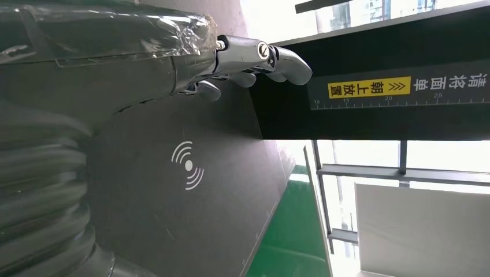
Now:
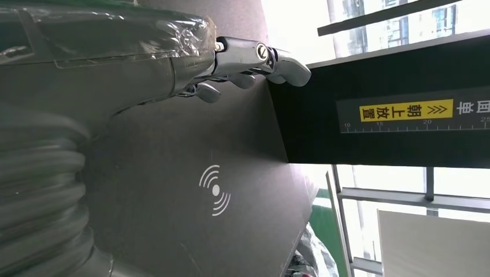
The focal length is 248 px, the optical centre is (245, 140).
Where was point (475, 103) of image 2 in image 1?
[429, 80]
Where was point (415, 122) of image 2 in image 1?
[377, 98]
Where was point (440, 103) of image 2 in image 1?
[399, 80]
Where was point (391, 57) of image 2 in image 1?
[356, 36]
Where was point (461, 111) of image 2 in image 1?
[418, 87]
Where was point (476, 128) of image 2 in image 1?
[430, 104]
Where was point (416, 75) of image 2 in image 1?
[379, 53]
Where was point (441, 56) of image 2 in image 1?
[401, 35]
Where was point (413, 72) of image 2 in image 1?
[376, 50]
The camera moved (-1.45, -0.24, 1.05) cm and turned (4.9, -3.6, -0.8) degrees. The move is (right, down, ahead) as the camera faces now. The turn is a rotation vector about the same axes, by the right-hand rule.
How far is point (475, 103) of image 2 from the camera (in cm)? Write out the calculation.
Match in image 1: (429, 80)
Lens distortion: small
Without the rotation = (429, 80) rotated by (-4.9, 3.6, 0.8) degrees = (452, 102)
Parallax in x = 452 - 475 = -23 px
Pixels from centre = 452 - 245 = 207 px
Depth = (focal length * move right - pixels from centre * move ahead) / parallax = (248 * (-1.45) - 207 * 1.05) / (-23) = (-359.6 - 217.35) / (-23) = -576.95 / (-23) = 25.1 cm
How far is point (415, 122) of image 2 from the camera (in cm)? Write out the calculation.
Match in image 1: (377, 98)
Lens distortion: small
Without the rotation = (377, 98) rotated by (-4.9, 3.6, 0.8) degrees = (397, 120)
Parallax in x = 397 - 415 = -18 px
Pixels from centre = 397 - 245 = 152 px
Depth = (focal length * move right - pixels from centre * move ahead) / parallax = (248 * (-1.45) - 152 * 1.05) / (-18) = (-359.6 - 159.6) / (-18) = -519.2 / (-18) = 28.8 cm
